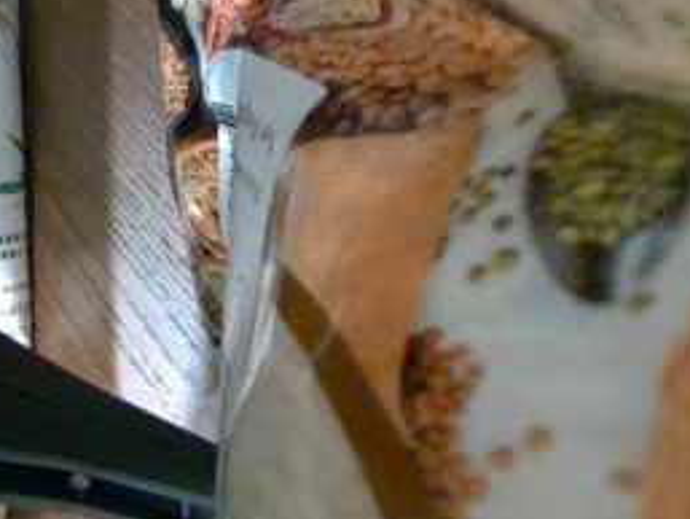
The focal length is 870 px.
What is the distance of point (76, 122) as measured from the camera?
18.6cm

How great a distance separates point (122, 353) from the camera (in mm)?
175

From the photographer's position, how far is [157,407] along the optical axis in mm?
164

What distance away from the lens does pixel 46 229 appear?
0.669ft

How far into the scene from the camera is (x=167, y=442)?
4.54 inches

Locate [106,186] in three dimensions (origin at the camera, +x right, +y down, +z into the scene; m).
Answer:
(-0.049, -0.015, 0.177)

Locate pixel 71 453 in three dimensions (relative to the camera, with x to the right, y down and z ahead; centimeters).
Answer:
(-3.4, 2.4, 10.4)

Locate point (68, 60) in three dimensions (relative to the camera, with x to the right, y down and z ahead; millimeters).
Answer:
(-61, -43, 188)

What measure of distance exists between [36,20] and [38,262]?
57 millimetres

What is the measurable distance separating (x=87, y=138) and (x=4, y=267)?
44 mm

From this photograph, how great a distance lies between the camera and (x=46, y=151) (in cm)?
20.1

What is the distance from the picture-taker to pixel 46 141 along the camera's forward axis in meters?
0.200

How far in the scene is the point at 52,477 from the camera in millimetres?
105

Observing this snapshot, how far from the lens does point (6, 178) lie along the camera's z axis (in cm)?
20.0
